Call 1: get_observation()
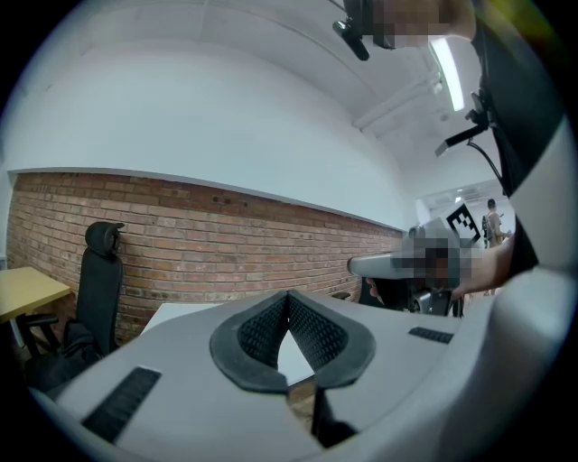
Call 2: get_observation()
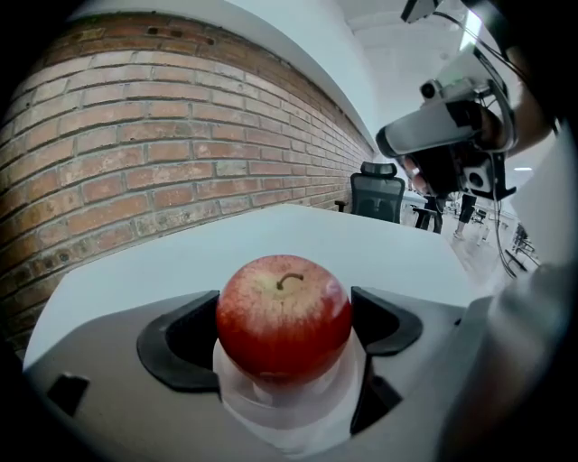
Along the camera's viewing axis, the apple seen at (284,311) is 0.065 metres out.
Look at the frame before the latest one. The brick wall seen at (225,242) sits 0.755 metres from the camera.
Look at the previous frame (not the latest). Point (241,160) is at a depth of 0.714 metres.
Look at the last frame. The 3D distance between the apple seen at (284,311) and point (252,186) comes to 0.467 metres.
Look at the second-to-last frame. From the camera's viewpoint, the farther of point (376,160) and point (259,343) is point (376,160).
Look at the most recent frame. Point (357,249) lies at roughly 0.233 metres from the camera.
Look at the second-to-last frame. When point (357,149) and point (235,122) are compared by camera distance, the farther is point (357,149).
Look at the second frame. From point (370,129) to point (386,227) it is 1.657 metres.
